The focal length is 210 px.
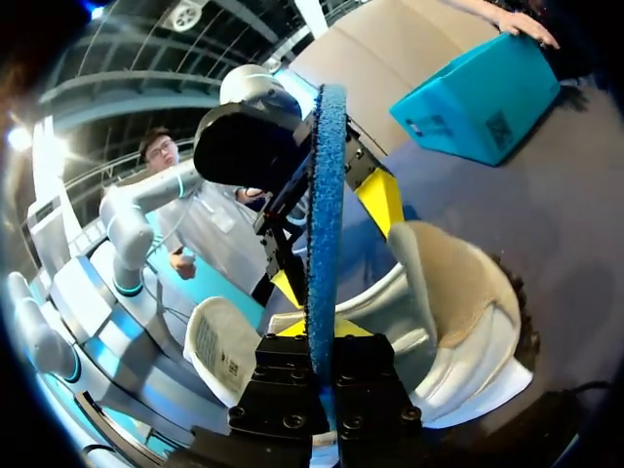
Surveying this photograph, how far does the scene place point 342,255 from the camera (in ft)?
1.42

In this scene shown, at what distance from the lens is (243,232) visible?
90.6 cm

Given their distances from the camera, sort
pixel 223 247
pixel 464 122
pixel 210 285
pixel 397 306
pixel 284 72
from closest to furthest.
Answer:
pixel 397 306, pixel 464 122, pixel 223 247, pixel 284 72, pixel 210 285

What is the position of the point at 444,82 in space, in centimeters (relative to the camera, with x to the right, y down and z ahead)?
(14.3, -19.0, 16.1)

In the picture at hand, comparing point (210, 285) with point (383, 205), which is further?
point (210, 285)

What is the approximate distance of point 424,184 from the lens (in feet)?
1.13

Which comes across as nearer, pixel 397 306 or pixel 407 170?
pixel 397 306

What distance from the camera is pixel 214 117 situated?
113 mm

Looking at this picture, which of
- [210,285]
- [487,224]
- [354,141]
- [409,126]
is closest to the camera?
[354,141]

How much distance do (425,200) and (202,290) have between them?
97.61 inches

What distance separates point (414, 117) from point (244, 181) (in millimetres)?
378

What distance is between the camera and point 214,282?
2.19 metres

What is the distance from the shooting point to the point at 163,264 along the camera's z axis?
1808 mm

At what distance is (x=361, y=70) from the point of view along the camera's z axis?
1.35 meters

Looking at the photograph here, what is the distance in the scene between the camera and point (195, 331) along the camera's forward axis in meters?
0.08

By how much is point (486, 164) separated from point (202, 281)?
8.548 ft

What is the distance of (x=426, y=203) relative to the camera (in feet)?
0.98

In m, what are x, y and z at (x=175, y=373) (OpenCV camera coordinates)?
(-0.508, 0.455, 0.442)

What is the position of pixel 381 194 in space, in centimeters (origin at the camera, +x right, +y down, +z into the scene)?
(3.5, -2.8, 12.2)

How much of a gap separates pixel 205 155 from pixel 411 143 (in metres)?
0.65

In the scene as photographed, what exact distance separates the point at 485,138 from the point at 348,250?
1.087 feet

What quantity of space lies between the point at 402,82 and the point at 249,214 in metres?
1.71

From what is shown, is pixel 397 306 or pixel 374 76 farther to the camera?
pixel 374 76
